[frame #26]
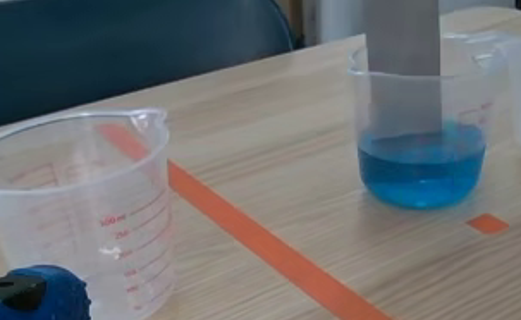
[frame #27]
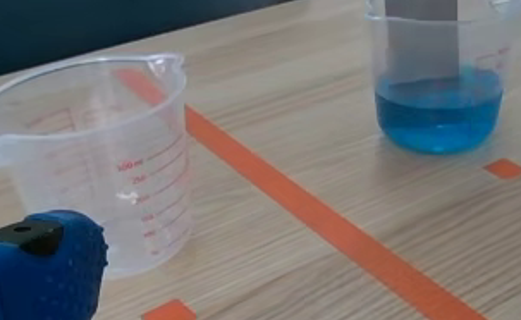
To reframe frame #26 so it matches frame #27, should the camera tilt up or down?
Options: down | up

down

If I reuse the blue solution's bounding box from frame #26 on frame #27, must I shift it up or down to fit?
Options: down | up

up

